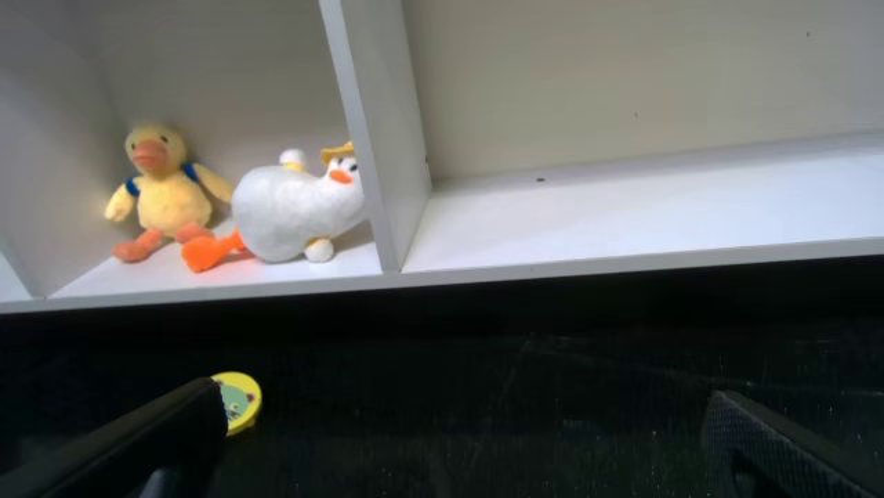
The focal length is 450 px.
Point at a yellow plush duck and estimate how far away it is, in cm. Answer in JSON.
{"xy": [173, 201], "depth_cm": 42.6}
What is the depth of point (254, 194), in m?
0.344
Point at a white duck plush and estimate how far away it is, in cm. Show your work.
Location: (296, 208)
Opposite edges: (265, 166), (277, 262)
Size in pixels = √((277 − 265)² + (262 − 166)²) = 97 px
Actual size ≈ 7.6 cm
Distance from the camera = focal length × actual size / size in pixels = 450 × 7.6 / 97 = 35.3 cm
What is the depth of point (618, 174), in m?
0.433
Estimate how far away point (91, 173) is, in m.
0.424
